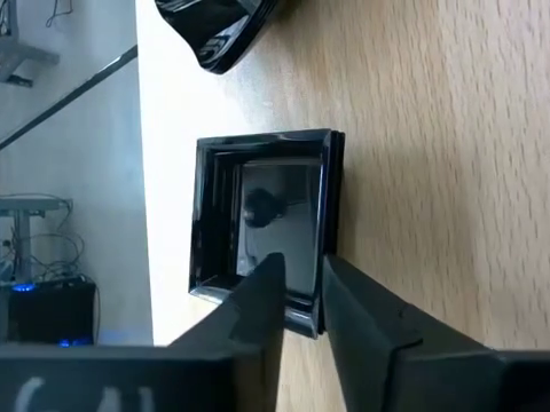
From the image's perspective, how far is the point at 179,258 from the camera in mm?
188

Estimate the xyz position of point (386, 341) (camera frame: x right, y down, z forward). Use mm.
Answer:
(19, 23, 62)

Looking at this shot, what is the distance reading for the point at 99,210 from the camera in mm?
2241

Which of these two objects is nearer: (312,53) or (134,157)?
(312,53)

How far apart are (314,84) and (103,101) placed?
2394 millimetres

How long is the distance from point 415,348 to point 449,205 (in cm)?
5.9

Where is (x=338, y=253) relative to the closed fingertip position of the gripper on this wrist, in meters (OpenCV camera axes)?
(0.012, -0.004, 0.019)

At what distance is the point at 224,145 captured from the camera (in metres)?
0.128

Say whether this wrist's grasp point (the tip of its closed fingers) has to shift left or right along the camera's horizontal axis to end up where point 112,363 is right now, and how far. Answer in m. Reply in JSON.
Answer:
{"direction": "left", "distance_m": 0.025}

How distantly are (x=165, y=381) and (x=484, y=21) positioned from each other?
0.377 ft

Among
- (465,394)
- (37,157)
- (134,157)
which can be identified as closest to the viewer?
(465,394)

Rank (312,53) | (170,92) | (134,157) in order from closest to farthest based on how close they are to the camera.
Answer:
(312,53), (170,92), (134,157)

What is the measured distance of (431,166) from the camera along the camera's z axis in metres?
0.109

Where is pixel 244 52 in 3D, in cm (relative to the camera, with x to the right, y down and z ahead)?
(-1.1, -5.5, 13.3)

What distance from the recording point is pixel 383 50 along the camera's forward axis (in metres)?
0.118

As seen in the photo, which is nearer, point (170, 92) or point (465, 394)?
point (465, 394)

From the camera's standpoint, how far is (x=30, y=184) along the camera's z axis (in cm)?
301.6

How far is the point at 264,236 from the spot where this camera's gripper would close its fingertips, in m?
0.024

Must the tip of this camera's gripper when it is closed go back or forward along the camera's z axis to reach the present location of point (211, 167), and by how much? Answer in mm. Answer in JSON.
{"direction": "forward", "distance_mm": 23}

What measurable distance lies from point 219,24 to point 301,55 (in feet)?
0.104

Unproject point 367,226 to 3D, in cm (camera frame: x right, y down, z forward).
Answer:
(3.0, 0.7, 12.1)

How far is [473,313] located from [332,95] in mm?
82

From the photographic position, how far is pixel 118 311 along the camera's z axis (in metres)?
2.105

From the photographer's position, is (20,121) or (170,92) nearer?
(170,92)

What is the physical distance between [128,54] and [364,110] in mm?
2222

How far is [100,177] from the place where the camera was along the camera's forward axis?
7.320 ft

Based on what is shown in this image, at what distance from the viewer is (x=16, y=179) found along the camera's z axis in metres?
3.248
